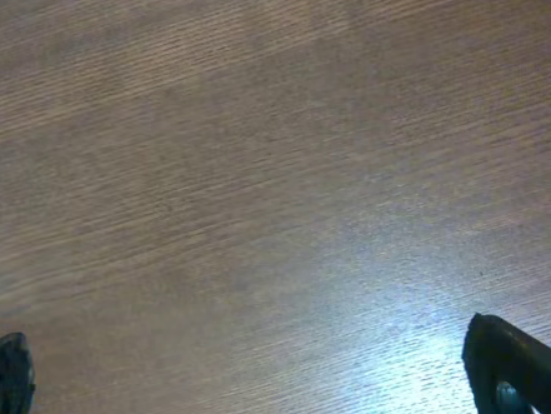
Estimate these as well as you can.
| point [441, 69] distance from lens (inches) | 10.2 |
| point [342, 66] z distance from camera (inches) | 9.8 |
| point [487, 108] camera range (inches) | 10.4 |
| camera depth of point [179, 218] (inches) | 9.5 |
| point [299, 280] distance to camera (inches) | 9.9 |
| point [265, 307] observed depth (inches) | 9.9 |
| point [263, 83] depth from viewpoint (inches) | 9.6 |
